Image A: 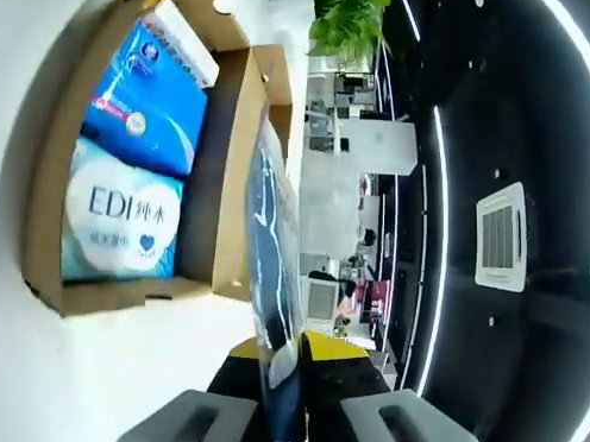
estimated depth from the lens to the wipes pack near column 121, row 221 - 14.4 centimeters
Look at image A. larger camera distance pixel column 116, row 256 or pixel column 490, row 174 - pixel column 490, row 174
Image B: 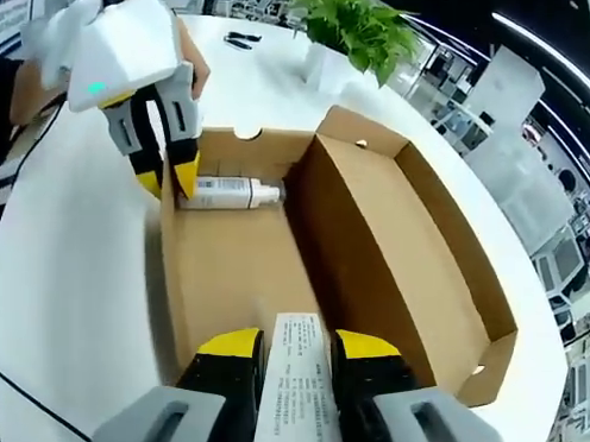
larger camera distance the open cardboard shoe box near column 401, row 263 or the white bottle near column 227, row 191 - the white bottle
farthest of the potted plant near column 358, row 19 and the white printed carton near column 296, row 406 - the potted plant
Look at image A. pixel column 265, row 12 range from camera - 50.1 centimeters
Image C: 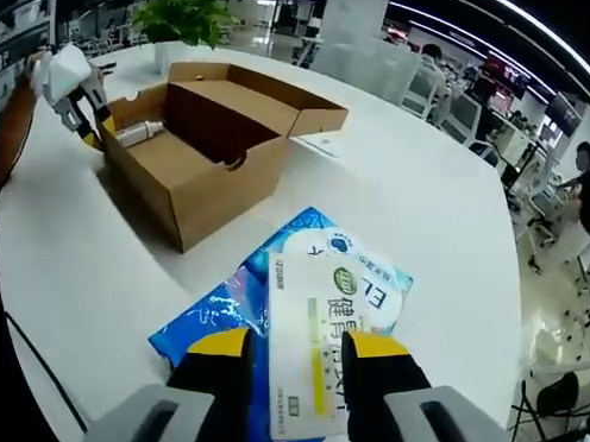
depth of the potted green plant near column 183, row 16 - 53.8 centimeters
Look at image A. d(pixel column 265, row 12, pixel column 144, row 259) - 68.2 centimeters
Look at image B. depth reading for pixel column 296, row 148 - 27.7 centimeters
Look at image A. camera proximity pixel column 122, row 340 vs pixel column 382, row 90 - pixel column 122, row 340
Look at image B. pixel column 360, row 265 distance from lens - 21.8 centimeters
